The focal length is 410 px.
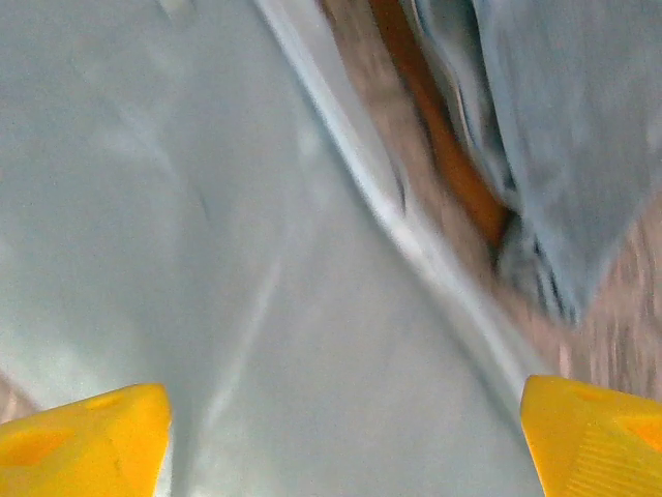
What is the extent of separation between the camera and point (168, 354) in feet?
0.695

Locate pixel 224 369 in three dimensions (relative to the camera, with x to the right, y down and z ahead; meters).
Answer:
(-0.062, 0.067, 0.225)

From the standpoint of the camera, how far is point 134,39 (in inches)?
7.93

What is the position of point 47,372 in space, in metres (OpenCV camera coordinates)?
(-0.136, 0.058, 0.189)

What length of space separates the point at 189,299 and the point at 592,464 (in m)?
0.191

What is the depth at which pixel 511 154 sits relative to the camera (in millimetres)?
240

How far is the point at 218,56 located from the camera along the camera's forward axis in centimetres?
21.9

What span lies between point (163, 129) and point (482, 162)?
18.6 cm

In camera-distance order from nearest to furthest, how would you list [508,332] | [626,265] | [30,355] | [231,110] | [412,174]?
1. [30,355]
2. [231,110]
3. [412,174]
4. [508,332]
5. [626,265]

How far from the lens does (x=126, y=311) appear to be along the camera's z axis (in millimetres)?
203

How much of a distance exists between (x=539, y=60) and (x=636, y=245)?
0.848ft

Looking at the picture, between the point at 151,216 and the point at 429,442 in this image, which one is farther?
the point at 429,442

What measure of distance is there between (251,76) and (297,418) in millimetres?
201

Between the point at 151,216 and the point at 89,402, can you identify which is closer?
the point at 89,402

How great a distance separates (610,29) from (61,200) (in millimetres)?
341

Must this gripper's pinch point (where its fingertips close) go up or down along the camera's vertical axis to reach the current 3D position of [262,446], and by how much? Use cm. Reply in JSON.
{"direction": "down", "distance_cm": 8.0}

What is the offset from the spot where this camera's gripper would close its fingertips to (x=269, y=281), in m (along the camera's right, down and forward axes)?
(-0.040, -0.017, 0.142)

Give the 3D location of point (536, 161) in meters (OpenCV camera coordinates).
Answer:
(0.122, -0.054, 0.246)

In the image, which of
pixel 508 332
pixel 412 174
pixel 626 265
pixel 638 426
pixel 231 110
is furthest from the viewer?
pixel 626 265

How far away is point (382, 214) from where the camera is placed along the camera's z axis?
0.265 meters

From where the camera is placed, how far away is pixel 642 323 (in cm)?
39.8

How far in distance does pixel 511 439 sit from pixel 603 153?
228mm

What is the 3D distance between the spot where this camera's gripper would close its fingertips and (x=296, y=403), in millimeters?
163

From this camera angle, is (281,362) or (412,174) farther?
(412,174)

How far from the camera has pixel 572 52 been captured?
24.4 centimetres

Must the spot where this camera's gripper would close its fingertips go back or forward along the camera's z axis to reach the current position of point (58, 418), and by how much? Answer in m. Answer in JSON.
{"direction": "back", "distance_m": 0.019}

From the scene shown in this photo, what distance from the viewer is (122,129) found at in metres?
0.200
